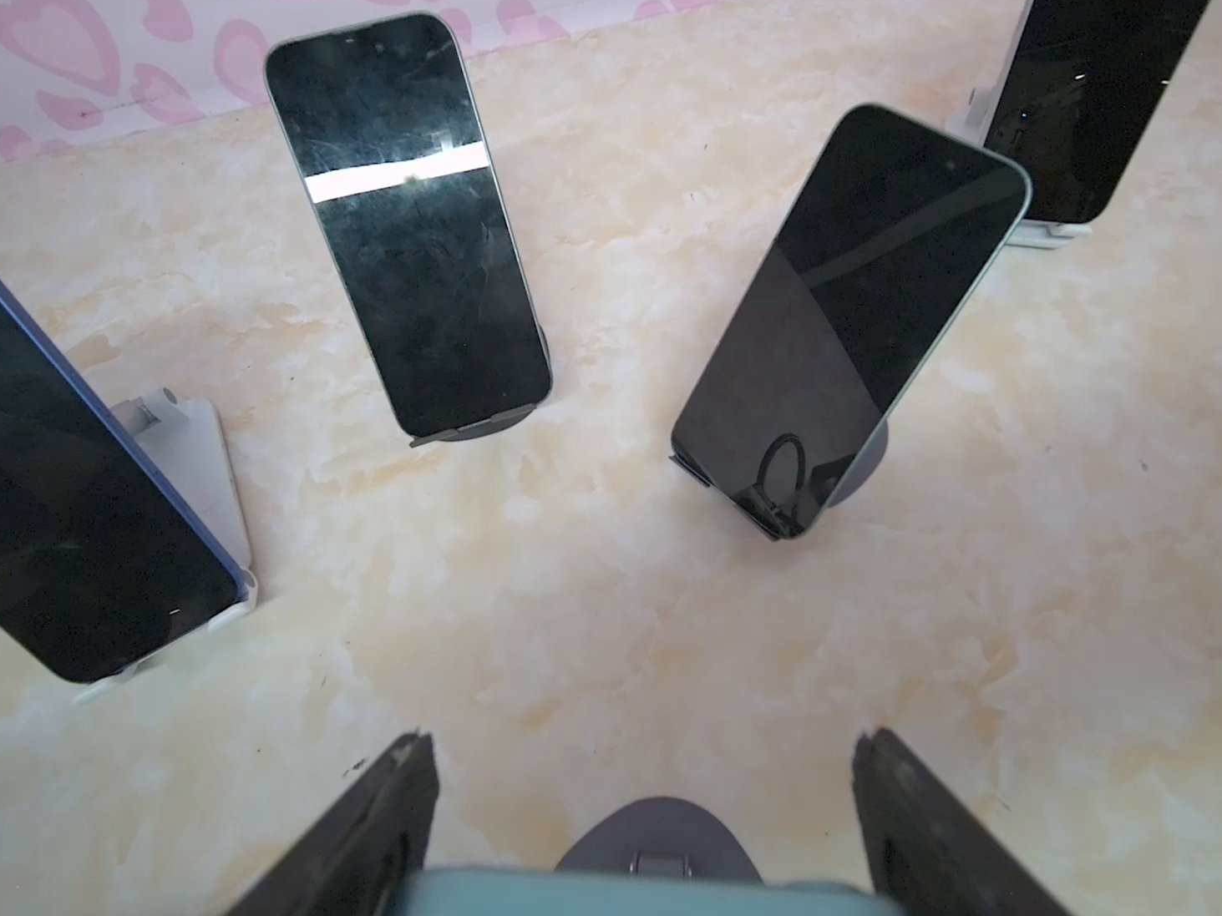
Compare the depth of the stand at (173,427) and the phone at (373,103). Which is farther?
The stand.
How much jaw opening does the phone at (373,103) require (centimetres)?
7.0 centimetres.
